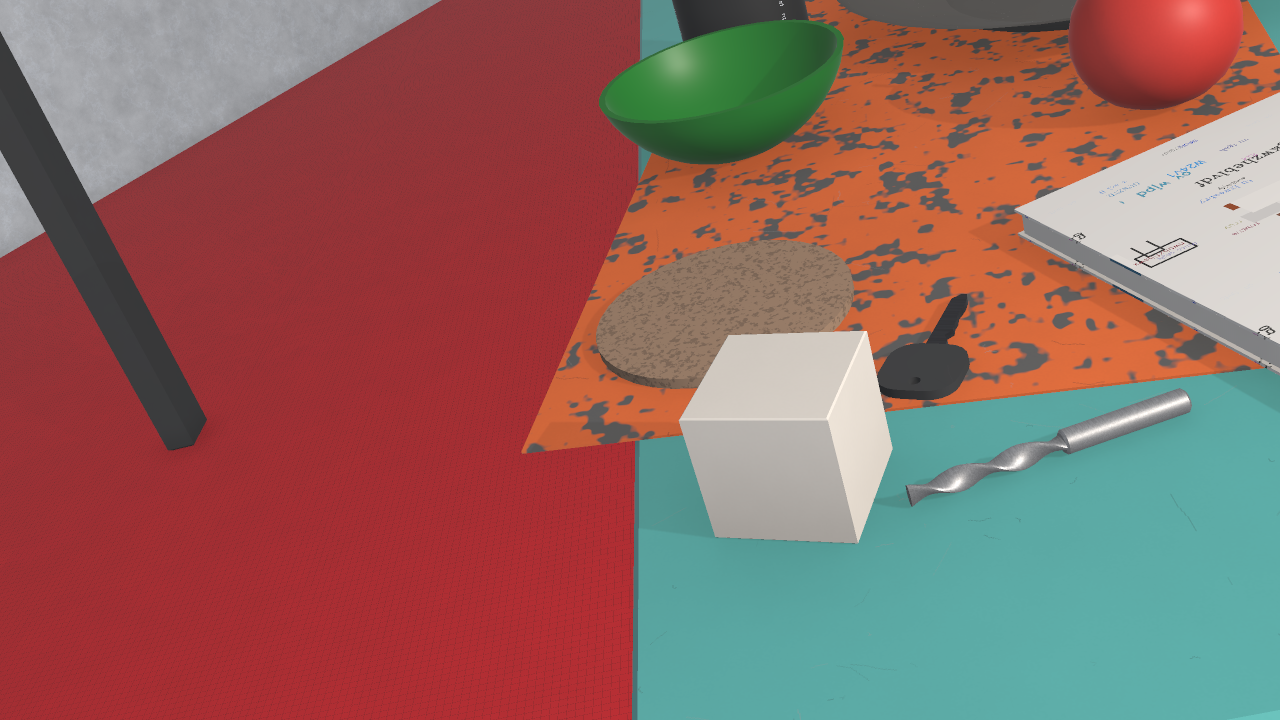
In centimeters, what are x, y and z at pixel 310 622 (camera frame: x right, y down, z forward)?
(-38.1, 30.3, 151.4)

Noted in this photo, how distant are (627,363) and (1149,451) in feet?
0.589

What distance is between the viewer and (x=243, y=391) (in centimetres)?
208.0

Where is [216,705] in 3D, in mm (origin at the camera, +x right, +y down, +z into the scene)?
(-463, 378, 1433)

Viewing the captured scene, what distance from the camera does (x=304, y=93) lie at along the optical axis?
11.590 feet

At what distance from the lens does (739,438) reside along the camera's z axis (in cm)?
34.8

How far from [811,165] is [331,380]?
156.1 centimetres

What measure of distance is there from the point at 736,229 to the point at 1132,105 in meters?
0.162

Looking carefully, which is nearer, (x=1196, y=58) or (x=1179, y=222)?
(x=1179, y=222)

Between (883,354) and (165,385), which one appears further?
(165,385)

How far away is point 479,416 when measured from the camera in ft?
5.933

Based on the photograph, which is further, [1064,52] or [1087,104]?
[1064,52]

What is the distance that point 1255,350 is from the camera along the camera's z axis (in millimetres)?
372

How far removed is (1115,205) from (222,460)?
165.9 centimetres

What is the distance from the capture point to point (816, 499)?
1.149 feet

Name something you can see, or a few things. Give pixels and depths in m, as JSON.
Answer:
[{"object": "block", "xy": [789, 436], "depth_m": 0.341}]

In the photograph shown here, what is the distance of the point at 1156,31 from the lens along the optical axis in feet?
1.602

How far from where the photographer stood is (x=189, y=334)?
2.337 meters
